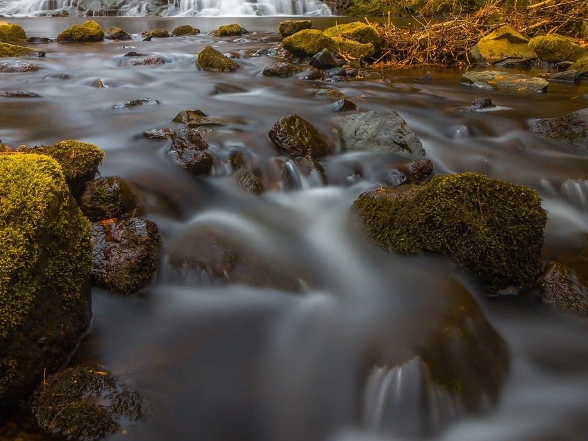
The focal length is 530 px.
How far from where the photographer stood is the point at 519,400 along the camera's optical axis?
218cm

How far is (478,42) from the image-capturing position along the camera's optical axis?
23.7ft

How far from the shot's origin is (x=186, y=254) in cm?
278

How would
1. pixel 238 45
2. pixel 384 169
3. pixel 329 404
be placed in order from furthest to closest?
pixel 238 45
pixel 384 169
pixel 329 404

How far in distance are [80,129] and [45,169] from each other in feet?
8.15

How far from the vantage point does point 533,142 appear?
4282 mm

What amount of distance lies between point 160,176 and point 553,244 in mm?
2416

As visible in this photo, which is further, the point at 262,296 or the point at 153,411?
the point at 262,296

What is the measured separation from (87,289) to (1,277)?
1.74 feet

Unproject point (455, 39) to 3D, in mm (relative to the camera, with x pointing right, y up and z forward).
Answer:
(2301, 2620, 7319)

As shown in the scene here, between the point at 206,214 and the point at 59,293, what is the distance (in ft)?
4.08

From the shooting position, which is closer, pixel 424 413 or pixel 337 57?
pixel 424 413

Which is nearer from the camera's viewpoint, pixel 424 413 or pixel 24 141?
pixel 424 413

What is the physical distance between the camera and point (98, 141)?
4.08 metres

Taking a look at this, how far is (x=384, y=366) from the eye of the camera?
7.42 ft

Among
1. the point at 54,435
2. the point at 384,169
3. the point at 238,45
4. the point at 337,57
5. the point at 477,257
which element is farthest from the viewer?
the point at 238,45

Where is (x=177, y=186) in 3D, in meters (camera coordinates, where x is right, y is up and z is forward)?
(-0.75, 0.25, 3.43)

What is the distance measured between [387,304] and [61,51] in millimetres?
7642

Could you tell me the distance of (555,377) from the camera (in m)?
2.26

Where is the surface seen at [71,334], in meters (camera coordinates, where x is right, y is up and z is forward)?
(-0.86, -0.42, 2.13)

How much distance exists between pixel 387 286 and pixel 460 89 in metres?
4.09

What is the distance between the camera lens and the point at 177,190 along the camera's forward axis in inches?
133

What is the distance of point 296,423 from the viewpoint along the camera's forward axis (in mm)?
2122
